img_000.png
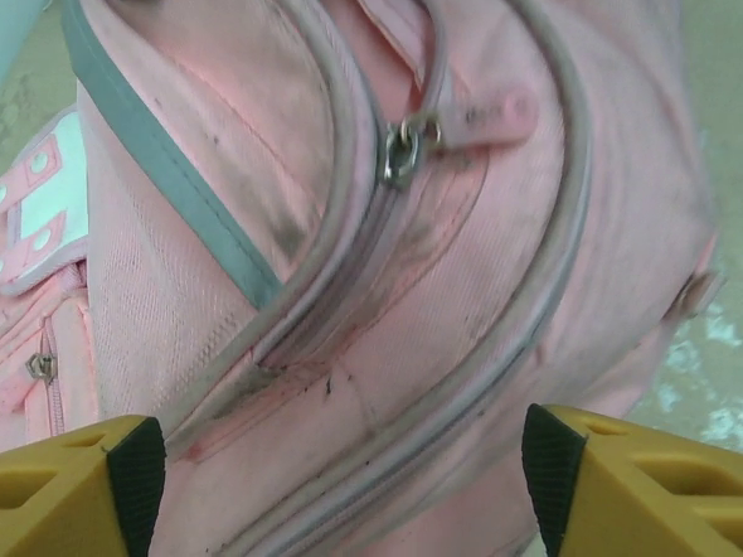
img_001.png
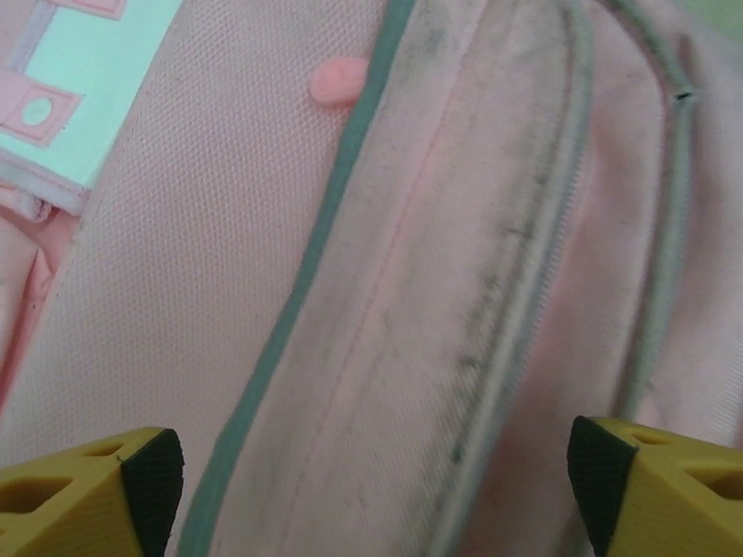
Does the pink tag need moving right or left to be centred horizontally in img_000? Right
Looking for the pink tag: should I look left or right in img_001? Left
